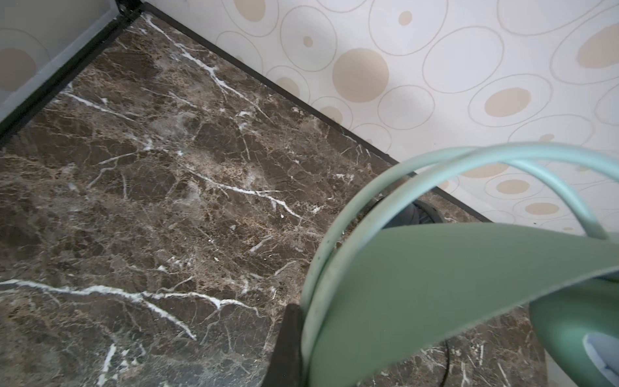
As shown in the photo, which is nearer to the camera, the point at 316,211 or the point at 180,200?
the point at 180,200

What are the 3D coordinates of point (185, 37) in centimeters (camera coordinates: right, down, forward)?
(-22.9, -26.9, 39.9)

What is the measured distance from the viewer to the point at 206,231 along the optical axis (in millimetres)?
331

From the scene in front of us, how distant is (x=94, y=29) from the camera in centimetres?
37.8

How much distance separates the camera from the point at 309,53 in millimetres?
405

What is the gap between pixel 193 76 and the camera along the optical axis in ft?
1.269

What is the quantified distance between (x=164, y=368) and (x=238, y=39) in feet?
1.667

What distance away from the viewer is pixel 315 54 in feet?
1.324

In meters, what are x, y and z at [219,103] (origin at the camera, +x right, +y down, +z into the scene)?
(-0.163, -0.152, 0.393)

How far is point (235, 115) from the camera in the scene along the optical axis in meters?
0.398

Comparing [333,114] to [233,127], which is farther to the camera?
[333,114]

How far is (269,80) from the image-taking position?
47.3 cm

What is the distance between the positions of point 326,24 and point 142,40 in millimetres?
314

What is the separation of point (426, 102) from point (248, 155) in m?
0.346

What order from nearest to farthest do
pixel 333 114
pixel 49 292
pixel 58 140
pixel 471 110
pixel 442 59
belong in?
pixel 49 292, pixel 58 140, pixel 442 59, pixel 471 110, pixel 333 114

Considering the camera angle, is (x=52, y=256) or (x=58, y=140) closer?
(x=52, y=256)

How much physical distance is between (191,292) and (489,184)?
66.9 centimetres

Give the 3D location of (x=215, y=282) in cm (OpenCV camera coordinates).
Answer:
(-13.8, 12.1, 31.8)

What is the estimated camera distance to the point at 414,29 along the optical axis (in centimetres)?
32.8

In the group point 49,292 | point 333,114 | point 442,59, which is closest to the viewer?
point 49,292

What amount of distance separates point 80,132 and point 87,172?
5.7cm

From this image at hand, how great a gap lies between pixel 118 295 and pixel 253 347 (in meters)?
0.188

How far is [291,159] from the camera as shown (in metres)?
0.420
